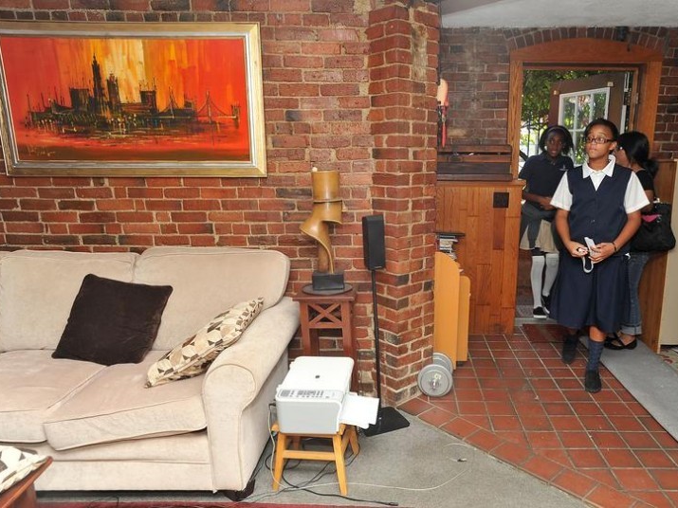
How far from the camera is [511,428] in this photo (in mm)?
2390

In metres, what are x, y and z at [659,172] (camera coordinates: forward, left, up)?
(3.15, -2.16, 0.55)

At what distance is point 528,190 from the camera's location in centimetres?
399

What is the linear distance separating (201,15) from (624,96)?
3.78 m

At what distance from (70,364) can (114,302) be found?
346 mm

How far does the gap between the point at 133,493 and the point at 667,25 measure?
4.95 metres

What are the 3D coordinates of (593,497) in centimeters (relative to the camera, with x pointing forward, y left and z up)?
(191, -104, -99)

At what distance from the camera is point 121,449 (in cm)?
191

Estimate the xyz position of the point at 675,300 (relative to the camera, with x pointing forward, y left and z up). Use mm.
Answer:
(3143, -2265, -316)

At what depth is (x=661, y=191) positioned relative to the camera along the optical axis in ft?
10.3

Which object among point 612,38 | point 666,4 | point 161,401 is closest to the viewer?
point 161,401

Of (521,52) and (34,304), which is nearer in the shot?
(34,304)

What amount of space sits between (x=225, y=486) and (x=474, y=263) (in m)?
2.29

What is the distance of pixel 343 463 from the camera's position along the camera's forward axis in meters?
1.96

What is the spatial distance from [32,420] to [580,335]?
3.48m

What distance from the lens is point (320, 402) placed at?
1.84 metres

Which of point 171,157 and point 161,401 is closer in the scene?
point 161,401

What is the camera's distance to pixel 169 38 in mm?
2515

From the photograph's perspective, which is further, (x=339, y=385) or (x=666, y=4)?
(x=666, y=4)

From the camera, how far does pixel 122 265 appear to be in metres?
2.58

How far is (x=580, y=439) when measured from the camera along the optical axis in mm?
2291

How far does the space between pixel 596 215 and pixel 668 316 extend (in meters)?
1.11

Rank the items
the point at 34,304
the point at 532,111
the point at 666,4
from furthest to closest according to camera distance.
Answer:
1. the point at 532,111
2. the point at 666,4
3. the point at 34,304
